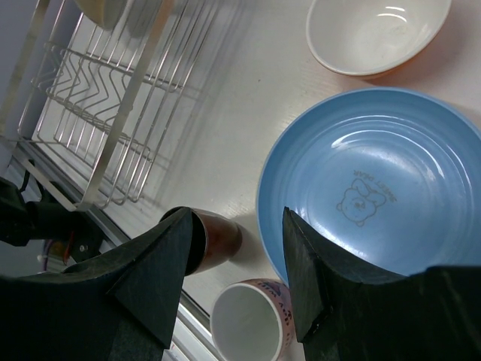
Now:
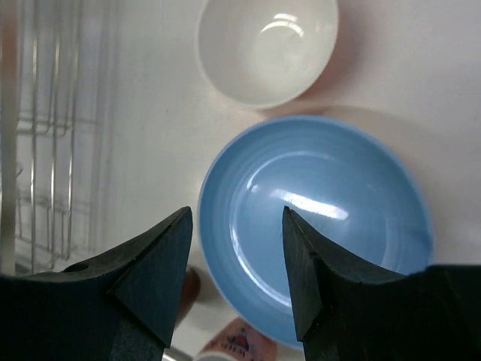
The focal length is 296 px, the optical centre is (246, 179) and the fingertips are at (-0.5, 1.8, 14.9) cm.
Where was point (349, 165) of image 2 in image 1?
[431, 141]
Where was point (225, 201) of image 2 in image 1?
[293, 161]
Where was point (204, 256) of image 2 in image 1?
[257, 212]
